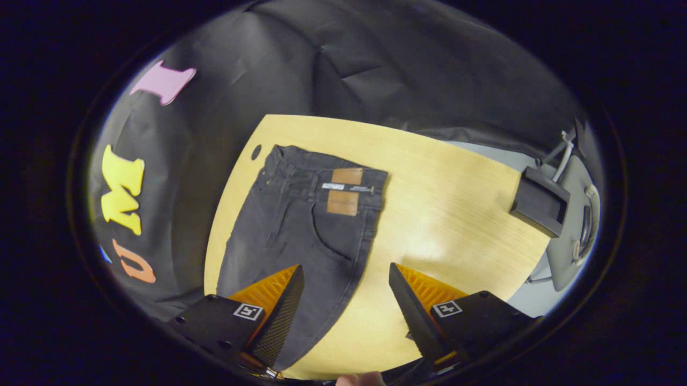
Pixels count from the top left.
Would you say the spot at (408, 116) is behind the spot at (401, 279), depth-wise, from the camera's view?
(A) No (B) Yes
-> B
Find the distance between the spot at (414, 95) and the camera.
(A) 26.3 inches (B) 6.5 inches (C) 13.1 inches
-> A
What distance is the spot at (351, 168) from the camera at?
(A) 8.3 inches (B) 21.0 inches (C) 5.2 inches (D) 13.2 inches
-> A
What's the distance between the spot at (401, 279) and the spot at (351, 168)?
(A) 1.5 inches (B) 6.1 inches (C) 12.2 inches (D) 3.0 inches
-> B
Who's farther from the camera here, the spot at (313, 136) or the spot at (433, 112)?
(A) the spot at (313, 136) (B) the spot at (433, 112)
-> B
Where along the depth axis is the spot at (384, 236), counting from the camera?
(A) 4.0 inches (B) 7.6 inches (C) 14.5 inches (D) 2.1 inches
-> B
